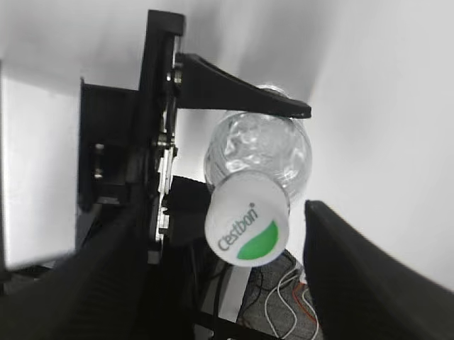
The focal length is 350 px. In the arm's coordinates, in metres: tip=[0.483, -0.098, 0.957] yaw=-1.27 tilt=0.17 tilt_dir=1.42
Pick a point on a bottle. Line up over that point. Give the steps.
Bottle: pixel (259, 151)
Spot straight below the gripper: (226, 225)
Offset right in the image: about 0.009 m
Offset up in the image: about 0.007 m
Image right, in the arm's axes = (cos(yaw), sin(yaw)) = (cos(-1.27), sin(-1.27)) = (0.296, -0.955)
Image up, in the arm's axes = (-sin(yaw), cos(yaw)) = (0.955, 0.296)
Move = offset right * image right + offset up * image up = 0.009 * (0.296, -0.955) + 0.007 * (0.955, 0.296) = (0.009, -0.007) m
Target = tip + move = (0.483, -0.098) + (0.009, -0.007) = (0.492, -0.105) m
Distance to move = sqrt(0.009^2 + (-0.007)^2) = 0.011 m
Already lined up (within 0.02 m)? 0.011 < 0.02, so yes
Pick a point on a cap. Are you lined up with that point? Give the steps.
Cap: pixel (248, 222)
Spot straight below the gripper: (226, 225)
Offset right in the image: about 0.008 m
Offset up in the image: about 0.003 m
Image right, in the arm's axes = (cos(yaw), sin(yaw)) = (cos(-1.27), sin(-1.27)) = (0.296, -0.955)
Image up, in the arm's axes = (-sin(yaw), cos(yaw)) = (0.955, 0.296)
Move = offset right * image right + offset up * image up = 0.008 * (0.296, -0.955) + 0.003 * (0.955, 0.296) = (0.005, -0.007) m
Target = tip + move = (0.483, -0.098) + (0.005, -0.007) = (0.488, -0.105) m
Distance to move = sqrt(0.005^2 + (-0.007)^2) = 0.009 m
Lined up (within 0.02 m)? 0.009 < 0.02, so yes
